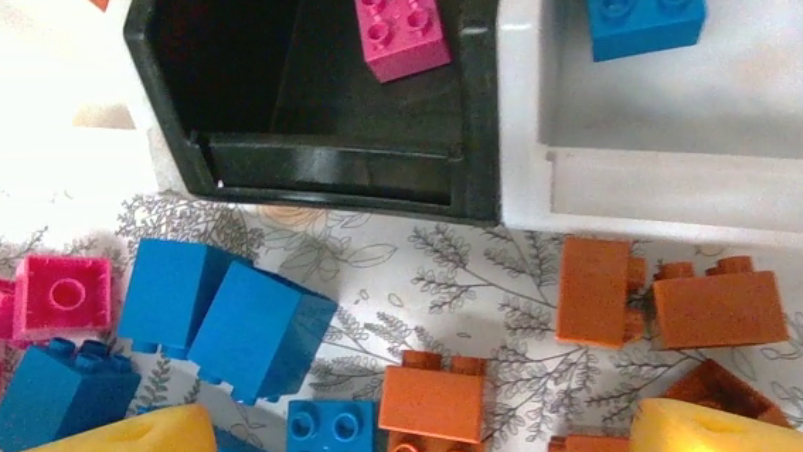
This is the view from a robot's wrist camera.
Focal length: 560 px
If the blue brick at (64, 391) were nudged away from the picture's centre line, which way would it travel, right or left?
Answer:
left
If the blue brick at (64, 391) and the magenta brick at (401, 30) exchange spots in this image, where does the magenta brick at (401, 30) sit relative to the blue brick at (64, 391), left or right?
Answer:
left
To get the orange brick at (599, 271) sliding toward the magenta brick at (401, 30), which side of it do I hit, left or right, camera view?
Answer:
right
